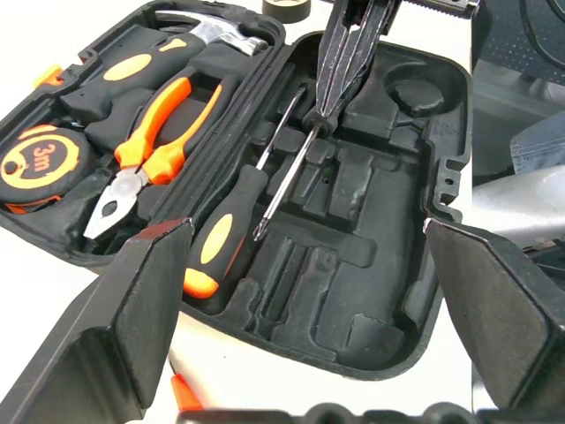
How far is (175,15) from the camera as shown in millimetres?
302

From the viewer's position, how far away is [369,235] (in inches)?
8.25

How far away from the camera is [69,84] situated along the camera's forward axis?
247 millimetres

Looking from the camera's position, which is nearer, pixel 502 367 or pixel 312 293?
pixel 502 367

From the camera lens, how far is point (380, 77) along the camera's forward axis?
25.8 cm

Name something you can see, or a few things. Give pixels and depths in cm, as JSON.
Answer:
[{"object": "hammer", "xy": [208, 34], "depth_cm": 28.8}]

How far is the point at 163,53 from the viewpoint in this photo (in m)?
0.27

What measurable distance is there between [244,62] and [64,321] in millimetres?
248

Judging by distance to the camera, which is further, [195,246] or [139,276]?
[195,246]

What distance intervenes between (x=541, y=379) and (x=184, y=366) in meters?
0.16

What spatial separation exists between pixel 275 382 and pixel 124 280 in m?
0.13

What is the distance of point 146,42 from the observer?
0.28 metres

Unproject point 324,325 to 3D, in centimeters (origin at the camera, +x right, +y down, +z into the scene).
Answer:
(2.2, 5.8, 17.9)

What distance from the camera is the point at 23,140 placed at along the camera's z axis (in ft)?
0.73

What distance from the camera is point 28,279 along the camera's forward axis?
0.20 metres

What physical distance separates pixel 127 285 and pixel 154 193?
14.7 cm

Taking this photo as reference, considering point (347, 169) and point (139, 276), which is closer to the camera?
point (139, 276)

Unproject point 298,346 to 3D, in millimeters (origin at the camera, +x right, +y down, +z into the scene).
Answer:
(8, 61, 158)
